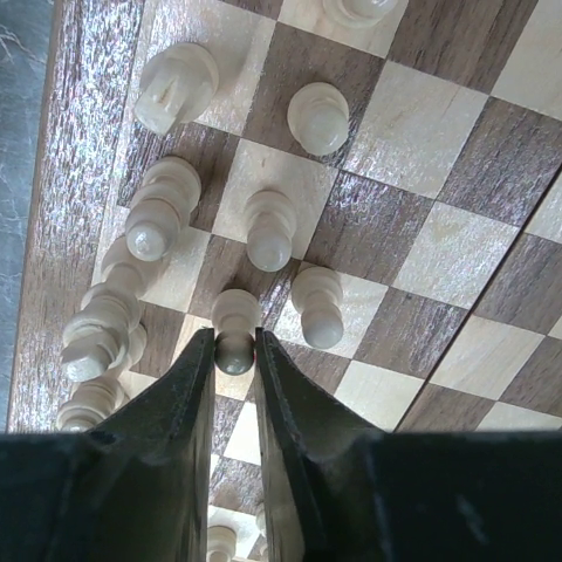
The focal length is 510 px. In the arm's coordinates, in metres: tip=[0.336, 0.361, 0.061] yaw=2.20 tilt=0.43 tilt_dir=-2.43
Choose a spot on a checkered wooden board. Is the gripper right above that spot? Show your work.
Checkered wooden board: pixel (521, 204)
Going straight down, the gripper lands at: (234, 341)
Offset right in the picture ≈ 0.083 m
Offset up in the picture ≈ 0.037 m
Picture right, in the arm's axes = (cos(yaw), sin(yaw)) = (cos(2.20), sin(2.20)) = (-0.589, 0.808)
Picture up, in the arm's axes = (-sin(yaw), cos(yaw)) = (-0.808, -0.589)
Move = offset right × picture right + offset up × picture up = 0.083 × (-0.589, 0.808) + 0.037 × (-0.808, -0.589) = (-0.079, 0.045) m
Target = tip + move = (0.336, 0.361) + (-0.079, 0.045) = (0.257, 0.406) m
Distance to move = √((-0.079)² + 0.045²) = 0.091 m
Lined up (within 0.02 m)? 0.091 ≥ 0.02, so no
